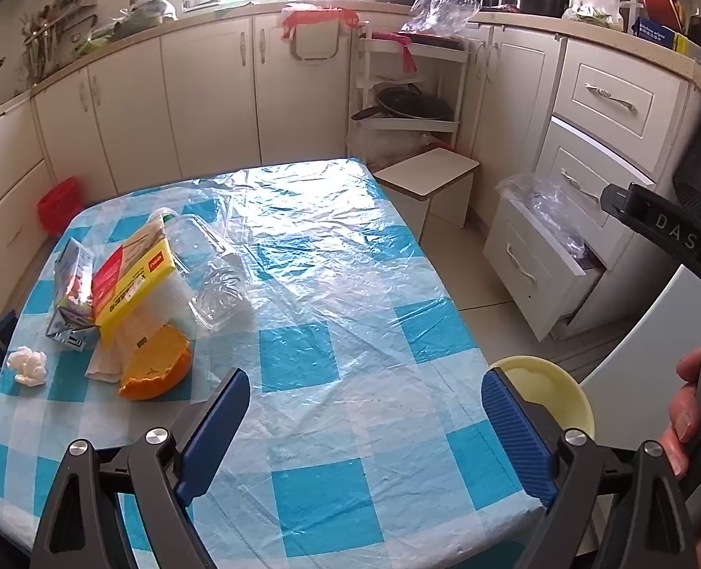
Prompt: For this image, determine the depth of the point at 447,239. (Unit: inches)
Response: 40.3 inches

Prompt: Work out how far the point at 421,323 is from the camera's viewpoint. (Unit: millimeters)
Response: 243 millimeters

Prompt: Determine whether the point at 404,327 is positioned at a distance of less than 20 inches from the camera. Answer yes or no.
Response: Yes

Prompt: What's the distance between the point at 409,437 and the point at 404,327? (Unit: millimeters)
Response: 89 millimeters

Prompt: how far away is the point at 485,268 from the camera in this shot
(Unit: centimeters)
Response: 92.6 centimeters

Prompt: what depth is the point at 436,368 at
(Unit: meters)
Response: 0.213 meters

